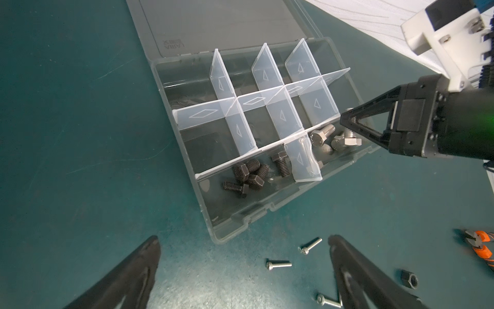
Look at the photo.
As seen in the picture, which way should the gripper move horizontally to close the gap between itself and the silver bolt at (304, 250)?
Right
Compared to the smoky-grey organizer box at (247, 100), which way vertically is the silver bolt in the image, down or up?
Down
